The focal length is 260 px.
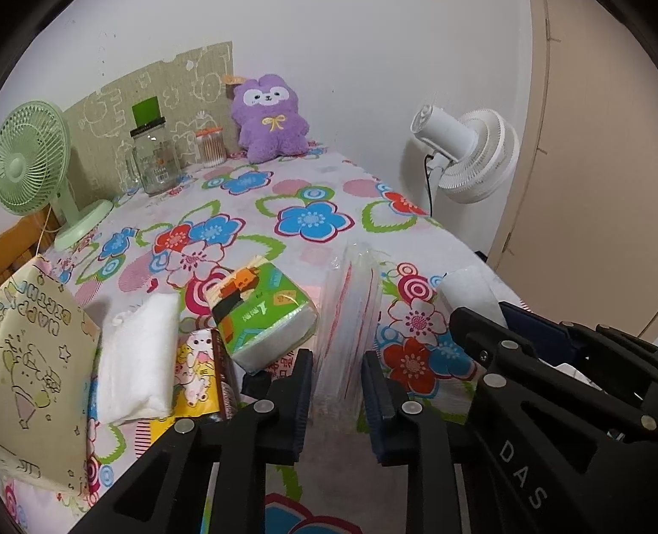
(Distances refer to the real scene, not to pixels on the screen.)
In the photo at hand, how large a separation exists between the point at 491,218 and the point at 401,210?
1.037 meters

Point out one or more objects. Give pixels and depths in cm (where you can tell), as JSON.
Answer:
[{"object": "swab jar", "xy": [211, 148], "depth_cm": 45.5}, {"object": "glass jar", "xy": [155, 163]}, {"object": "yellow cartoon pack", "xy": [196, 371], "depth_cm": 12.0}, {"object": "green desk fan", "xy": [30, 158]}, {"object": "flowered tablecloth", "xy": [332, 184], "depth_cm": 34.5}, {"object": "green tissue pack", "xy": [264, 316], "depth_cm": 13.5}]

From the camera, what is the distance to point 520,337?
0.079 m

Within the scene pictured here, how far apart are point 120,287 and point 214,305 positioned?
0.157 m

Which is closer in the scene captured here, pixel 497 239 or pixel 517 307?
pixel 517 307

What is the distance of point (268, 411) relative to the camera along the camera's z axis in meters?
0.071

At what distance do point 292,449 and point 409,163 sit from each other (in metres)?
0.826

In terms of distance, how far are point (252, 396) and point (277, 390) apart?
0.054 m

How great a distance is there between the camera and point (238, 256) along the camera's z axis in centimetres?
23.4

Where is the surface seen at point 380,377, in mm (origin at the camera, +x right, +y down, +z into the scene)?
(20, 42, 93)

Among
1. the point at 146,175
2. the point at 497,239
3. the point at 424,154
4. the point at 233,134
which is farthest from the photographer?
the point at 497,239

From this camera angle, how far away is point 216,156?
1.558 feet

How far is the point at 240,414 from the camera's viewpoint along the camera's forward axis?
2.73 inches

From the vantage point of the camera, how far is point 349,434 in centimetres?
11.5

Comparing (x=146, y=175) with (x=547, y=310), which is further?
(x=547, y=310)

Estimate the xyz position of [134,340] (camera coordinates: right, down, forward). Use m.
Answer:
(-0.103, 0.036, 0.107)

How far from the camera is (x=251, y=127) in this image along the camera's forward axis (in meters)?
0.424

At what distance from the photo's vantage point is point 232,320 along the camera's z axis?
140 millimetres
